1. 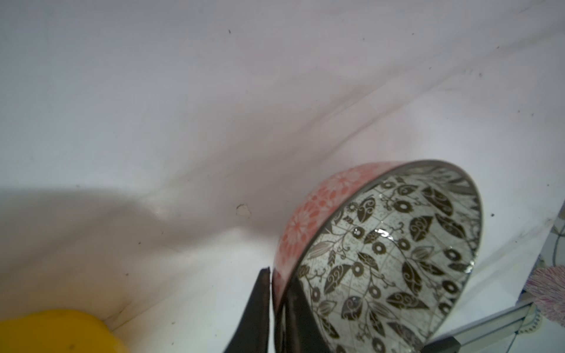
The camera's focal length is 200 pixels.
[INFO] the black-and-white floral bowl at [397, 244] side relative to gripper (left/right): Right.
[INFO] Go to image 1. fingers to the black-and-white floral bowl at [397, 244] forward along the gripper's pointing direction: 0.033 m.
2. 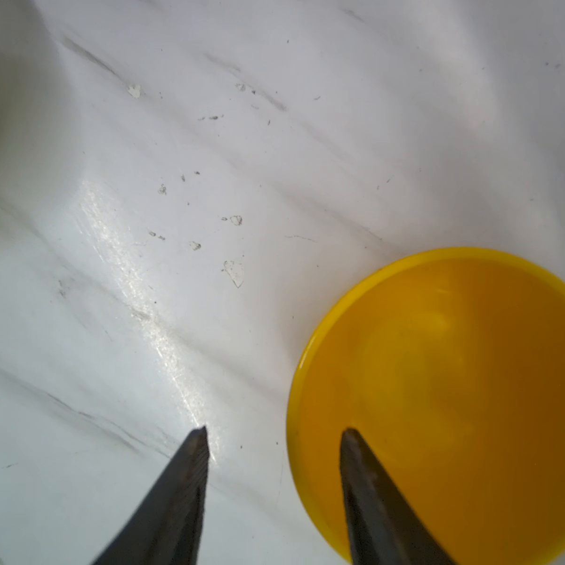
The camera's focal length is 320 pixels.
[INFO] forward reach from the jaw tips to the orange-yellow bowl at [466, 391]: 0.050 m.
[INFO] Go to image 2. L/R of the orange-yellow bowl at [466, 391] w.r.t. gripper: Right.
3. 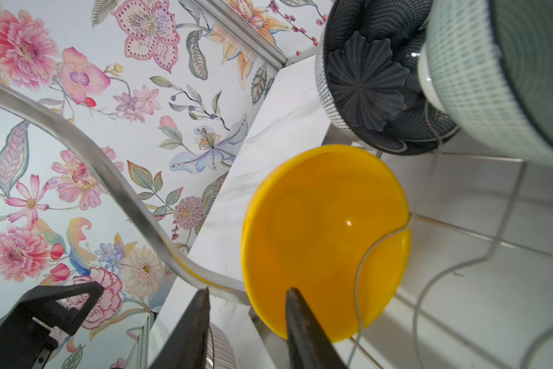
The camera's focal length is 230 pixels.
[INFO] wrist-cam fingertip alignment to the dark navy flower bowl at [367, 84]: Right: 0.105 m, then up: 0.063 m.
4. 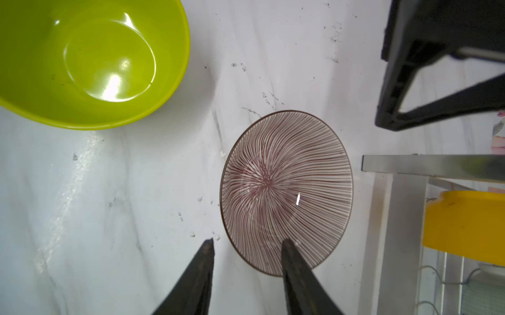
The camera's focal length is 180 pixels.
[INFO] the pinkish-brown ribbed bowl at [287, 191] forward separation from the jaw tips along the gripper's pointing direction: 0.079 m.
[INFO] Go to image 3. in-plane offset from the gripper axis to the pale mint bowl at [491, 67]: Right: 0.081 m, then up: 0.083 m.
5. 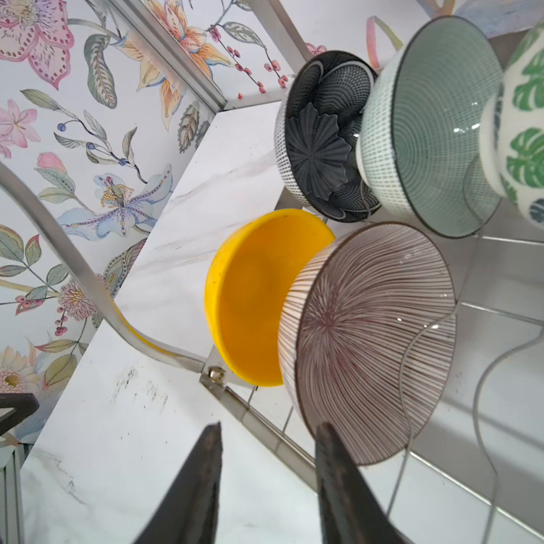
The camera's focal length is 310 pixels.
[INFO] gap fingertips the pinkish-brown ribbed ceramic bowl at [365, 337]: 0.121 m.
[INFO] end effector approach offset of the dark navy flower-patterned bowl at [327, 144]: 0.226 m.
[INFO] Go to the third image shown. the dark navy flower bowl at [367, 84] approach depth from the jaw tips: 0.136 m.
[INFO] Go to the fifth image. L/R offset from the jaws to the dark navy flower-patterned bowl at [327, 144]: Right: 0.059 m.
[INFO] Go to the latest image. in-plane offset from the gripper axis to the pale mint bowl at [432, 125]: Right: 0.118 m, then up: 0.071 m.
